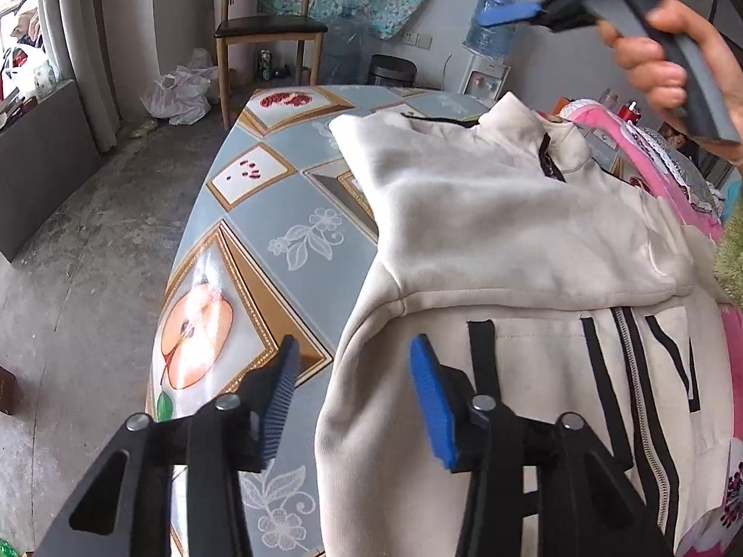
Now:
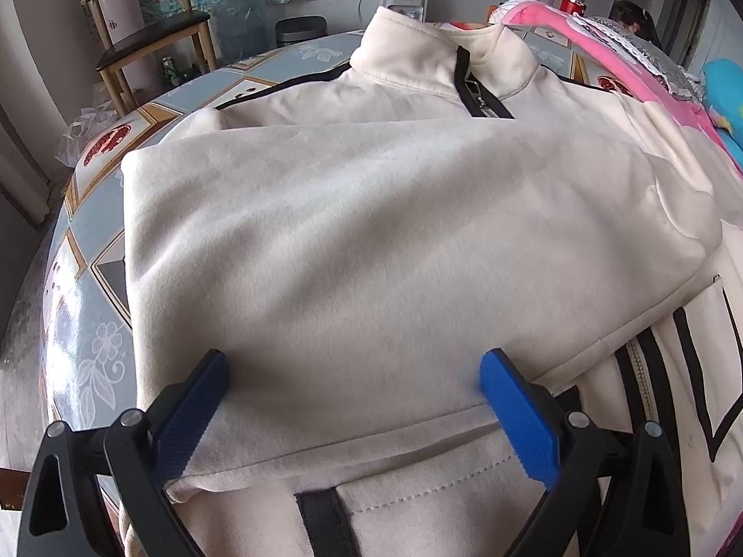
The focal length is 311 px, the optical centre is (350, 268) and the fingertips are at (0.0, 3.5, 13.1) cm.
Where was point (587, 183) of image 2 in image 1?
[605, 230]
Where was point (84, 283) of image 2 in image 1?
[295, 181]
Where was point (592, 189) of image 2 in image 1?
[607, 234]
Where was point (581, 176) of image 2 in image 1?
[602, 226]
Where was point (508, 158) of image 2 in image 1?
[566, 203]
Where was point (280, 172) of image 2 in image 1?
[453, 168]
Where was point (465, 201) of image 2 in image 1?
[543, 215]
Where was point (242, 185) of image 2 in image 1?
[434, 166]
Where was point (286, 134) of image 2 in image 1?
[454, 150]
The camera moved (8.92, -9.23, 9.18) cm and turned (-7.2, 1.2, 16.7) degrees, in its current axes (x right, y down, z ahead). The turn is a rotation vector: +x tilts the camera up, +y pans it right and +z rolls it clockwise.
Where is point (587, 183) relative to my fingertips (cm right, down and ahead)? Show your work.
Match in image 1: (605, 230)
Lens distortion: too large to triangulate
Depth ≈ 14.9 cm
Right of the camera ≈ 15.1 cm
Down from the camera ≈ -5.4 cm
From the fingertips = (right, down, depth) - fingertips = (15.1, -5.4, 14.9) - (0.0, 3.5, 13.1) = (15.1, -8.9, 1.8) cm
Between the fingers? no
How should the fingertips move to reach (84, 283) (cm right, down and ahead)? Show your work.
Match in image 1: (295, 181)
Lens distortion: too large to triangulate
Depth ≈ 13.6 cm
Right of the camera ≈ -16.1 cm
Down from the camera ≈ 0.9 cm
From the fingertips = (right, down, depth) - fingertips = (-16.1, 0.9, 13.6) - (0.0, 3.5, 13.1) = (-16.1, -2.6, 0.5) cm
Between the fingers? no
